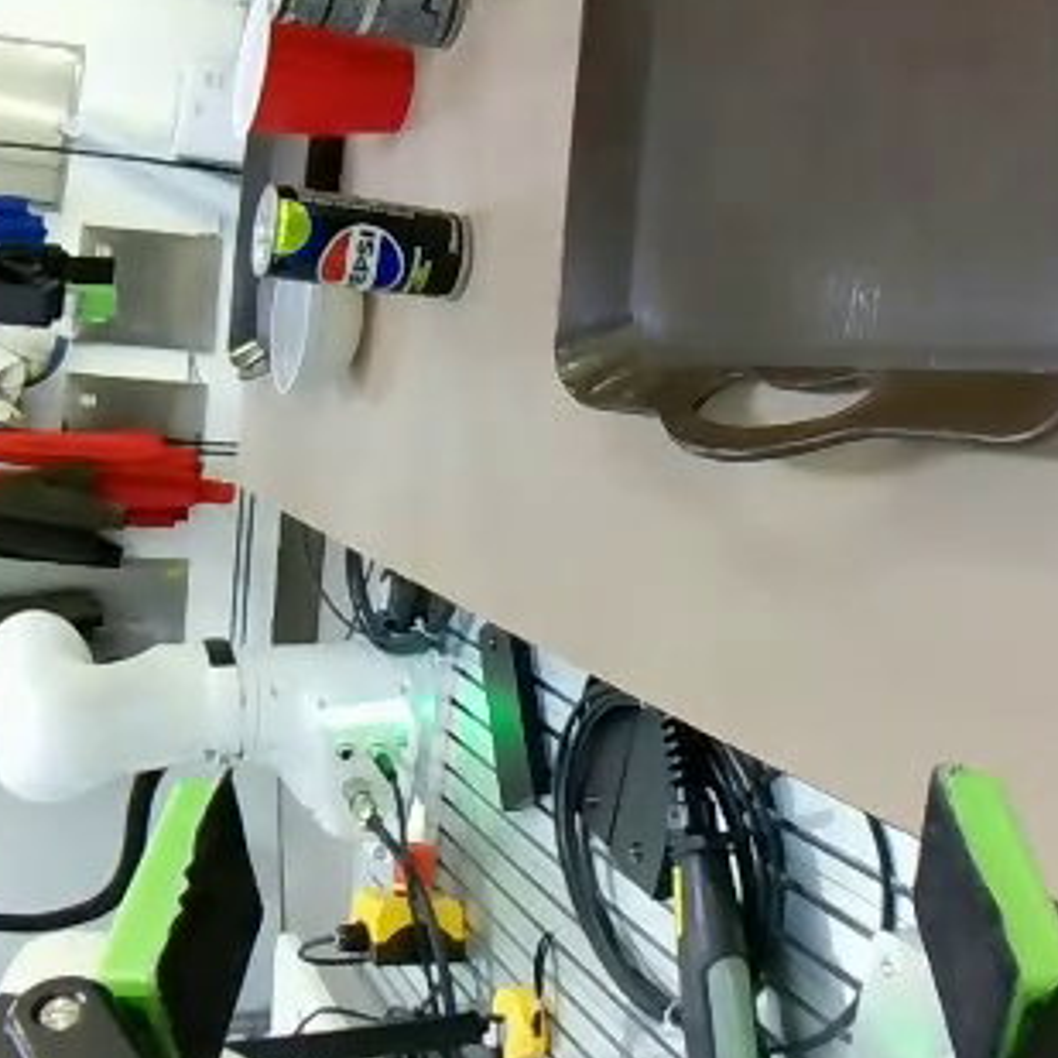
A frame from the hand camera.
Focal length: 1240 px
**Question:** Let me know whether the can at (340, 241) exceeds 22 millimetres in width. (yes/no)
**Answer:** Yes

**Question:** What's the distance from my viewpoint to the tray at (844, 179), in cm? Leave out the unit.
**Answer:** 38.5

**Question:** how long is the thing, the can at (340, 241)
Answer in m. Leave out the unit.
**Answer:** 0.122

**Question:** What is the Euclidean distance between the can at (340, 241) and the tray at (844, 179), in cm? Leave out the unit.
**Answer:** 34.5

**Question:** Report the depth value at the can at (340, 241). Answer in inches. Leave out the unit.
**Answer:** 25.8

